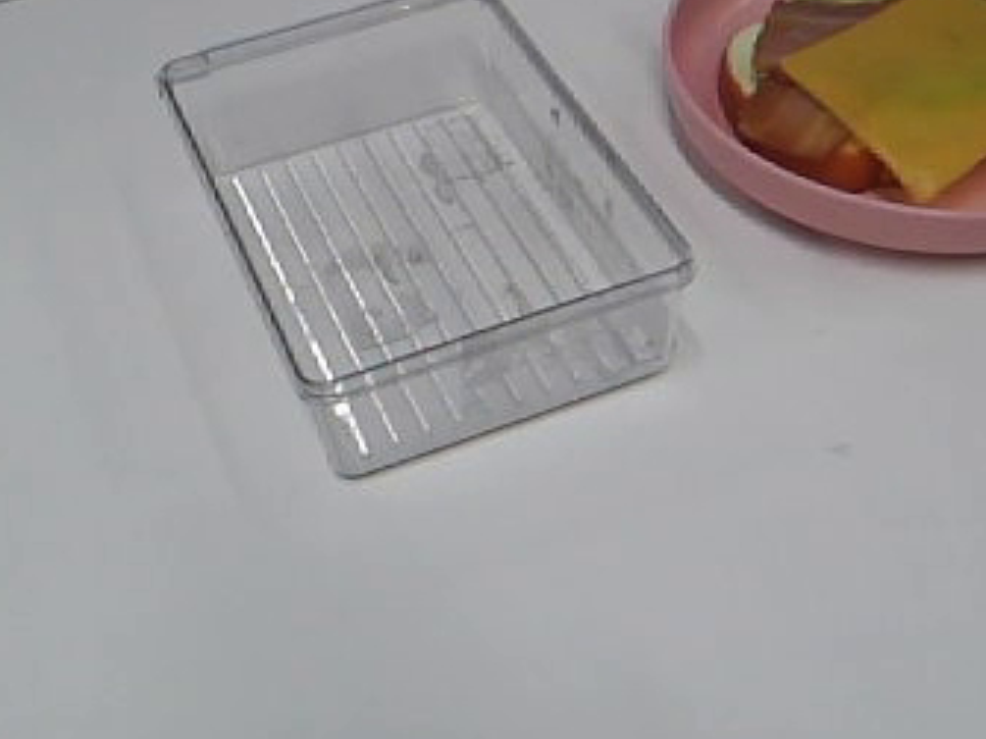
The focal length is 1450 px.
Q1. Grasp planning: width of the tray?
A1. 13.6 cm.

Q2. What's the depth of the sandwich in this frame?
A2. 54.4 cm.

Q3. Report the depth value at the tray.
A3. 55.4 cm.

